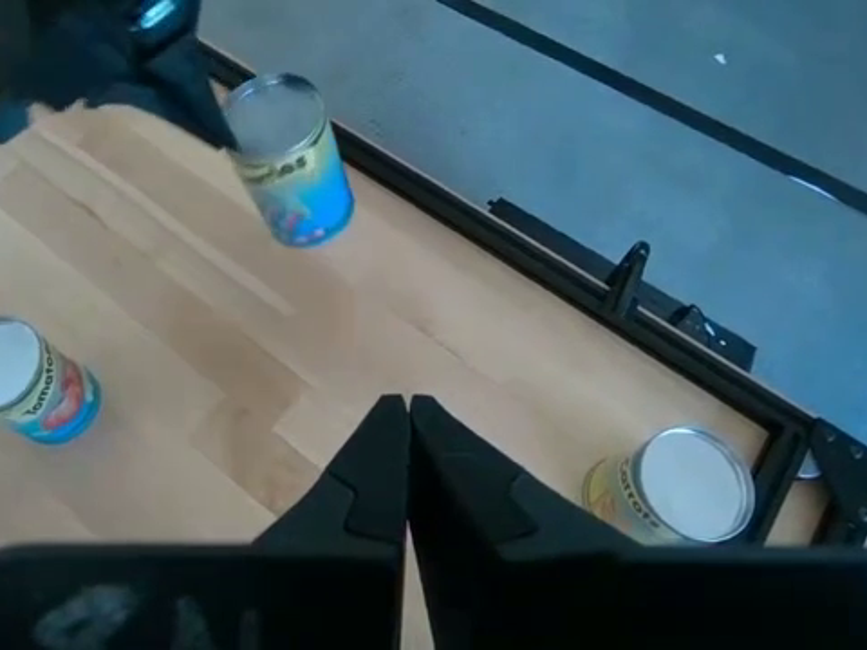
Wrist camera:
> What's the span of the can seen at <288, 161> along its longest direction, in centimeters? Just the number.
11
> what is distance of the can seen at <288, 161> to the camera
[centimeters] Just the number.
35
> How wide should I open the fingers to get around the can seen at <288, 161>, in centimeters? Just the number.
6
